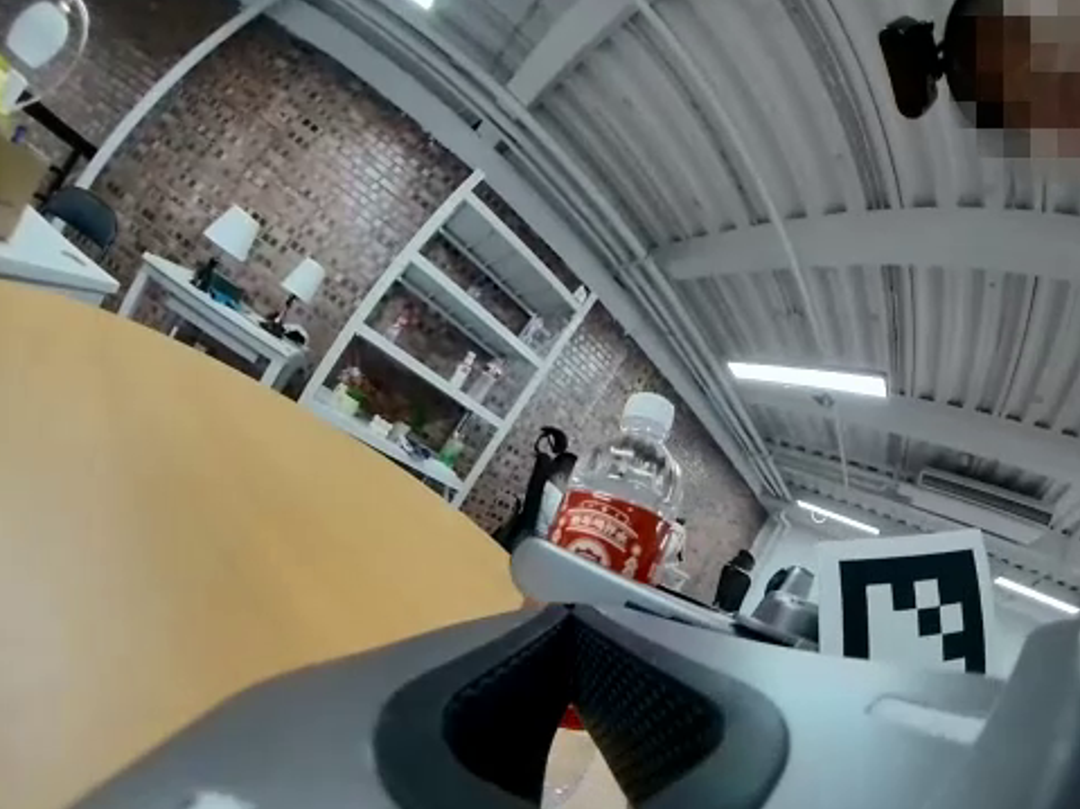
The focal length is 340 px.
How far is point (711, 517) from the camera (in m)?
4.586
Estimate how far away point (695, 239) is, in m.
2.275
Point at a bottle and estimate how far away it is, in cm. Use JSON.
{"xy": [623, 494], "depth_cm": 16.1}
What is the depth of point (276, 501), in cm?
33.8
